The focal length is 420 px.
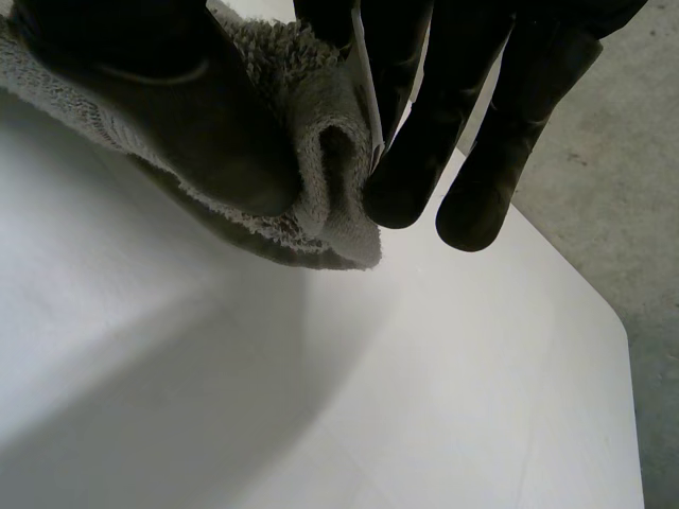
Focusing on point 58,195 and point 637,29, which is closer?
point 58,195

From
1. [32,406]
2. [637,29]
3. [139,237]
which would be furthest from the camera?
[637,29]

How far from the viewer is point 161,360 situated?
195 mm

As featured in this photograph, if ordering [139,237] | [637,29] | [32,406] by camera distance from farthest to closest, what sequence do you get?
[637,29] > [139,237] > [32,406]

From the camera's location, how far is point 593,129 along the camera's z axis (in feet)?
1.883

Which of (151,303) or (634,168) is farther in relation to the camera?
(634,168)

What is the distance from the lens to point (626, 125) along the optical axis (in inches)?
21.75

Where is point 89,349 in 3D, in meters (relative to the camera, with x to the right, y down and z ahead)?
(-0.107, 0.043, 0.181)

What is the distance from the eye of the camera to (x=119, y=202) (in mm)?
227

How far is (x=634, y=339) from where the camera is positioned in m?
0.648

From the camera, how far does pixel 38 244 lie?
192 millimetres

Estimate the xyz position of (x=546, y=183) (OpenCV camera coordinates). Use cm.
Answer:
(32.0, -10.2, 63.0)

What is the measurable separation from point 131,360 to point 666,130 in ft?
2.150

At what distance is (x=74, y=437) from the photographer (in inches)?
6.37

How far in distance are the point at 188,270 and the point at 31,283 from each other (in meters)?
0.071

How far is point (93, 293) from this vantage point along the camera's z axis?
0.637ft

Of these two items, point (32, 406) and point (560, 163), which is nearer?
point (32, 406)

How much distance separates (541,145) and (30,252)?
2.078 ft

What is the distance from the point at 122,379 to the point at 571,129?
63.2cm

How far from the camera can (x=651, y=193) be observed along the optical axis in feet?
1.857

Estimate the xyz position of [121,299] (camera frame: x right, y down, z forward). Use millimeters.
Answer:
(-103, 23, 199)

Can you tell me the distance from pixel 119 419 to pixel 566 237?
0.655 metres

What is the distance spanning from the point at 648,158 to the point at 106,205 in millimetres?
643
